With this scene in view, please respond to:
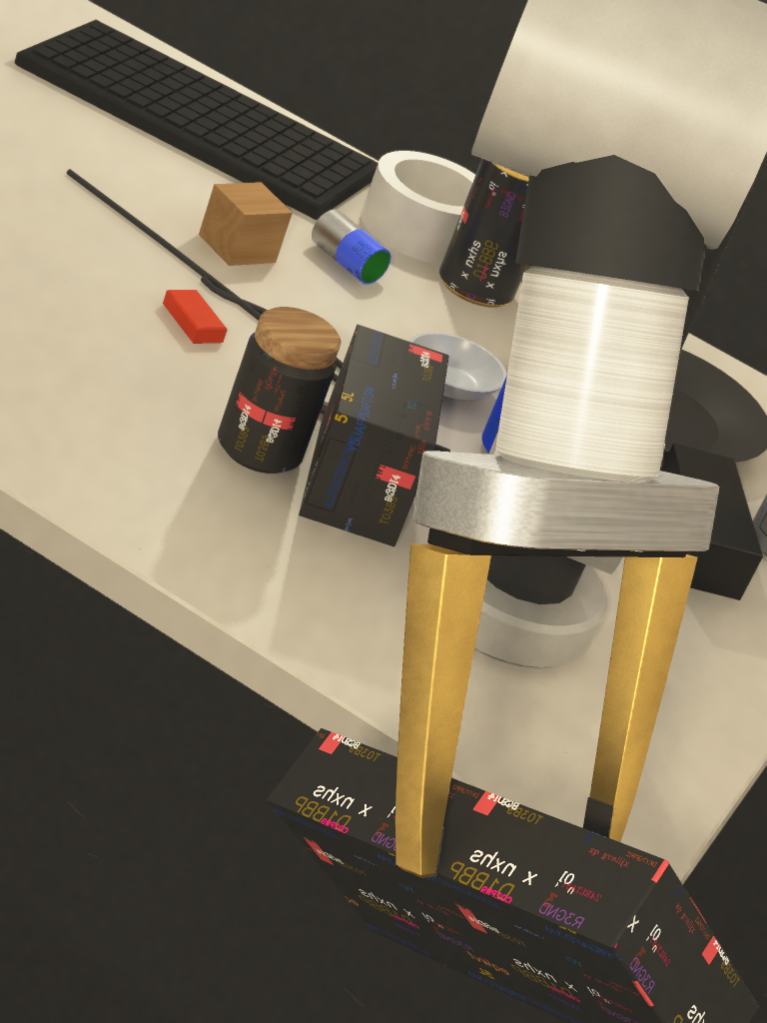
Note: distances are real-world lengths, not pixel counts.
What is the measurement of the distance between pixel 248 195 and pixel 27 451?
1.239 ft

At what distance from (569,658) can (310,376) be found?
9.79 inches

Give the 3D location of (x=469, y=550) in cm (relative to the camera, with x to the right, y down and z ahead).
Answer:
(3.1, 1.4, 76.1)

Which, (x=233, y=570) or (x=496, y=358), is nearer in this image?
(x=233, y=570)

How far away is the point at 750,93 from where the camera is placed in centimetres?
74.9

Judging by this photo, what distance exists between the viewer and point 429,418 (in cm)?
139.7

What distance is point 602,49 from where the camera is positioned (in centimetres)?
74.8

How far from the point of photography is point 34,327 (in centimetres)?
149.7

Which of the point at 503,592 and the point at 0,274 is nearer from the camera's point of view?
the point at 503,592

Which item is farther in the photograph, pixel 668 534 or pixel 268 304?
pixel 268 304

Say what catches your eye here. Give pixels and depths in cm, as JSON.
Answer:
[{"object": "keyboard", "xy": [201, 116], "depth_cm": 182.8}, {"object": "jar", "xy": [280, 390], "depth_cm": 139.6}]

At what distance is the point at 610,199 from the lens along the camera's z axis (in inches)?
30.09

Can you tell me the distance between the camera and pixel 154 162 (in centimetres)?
176.2

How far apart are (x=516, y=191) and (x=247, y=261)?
21.8cm

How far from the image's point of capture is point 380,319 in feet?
5.472

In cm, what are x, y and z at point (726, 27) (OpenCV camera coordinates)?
(12.1, -17.1, 75.5)

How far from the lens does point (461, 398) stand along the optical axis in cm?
158.9

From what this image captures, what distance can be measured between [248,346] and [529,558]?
0.238m
